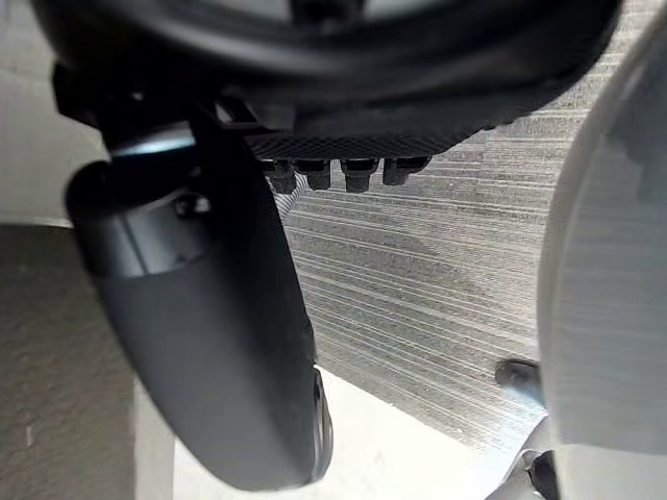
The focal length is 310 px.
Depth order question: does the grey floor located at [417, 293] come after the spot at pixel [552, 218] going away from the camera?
yes
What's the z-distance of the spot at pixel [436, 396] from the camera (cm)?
71.1
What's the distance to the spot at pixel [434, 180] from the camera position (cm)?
68.2
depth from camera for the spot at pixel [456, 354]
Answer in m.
0.679
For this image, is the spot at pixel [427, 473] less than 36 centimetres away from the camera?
no
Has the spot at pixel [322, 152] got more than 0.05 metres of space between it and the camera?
yes
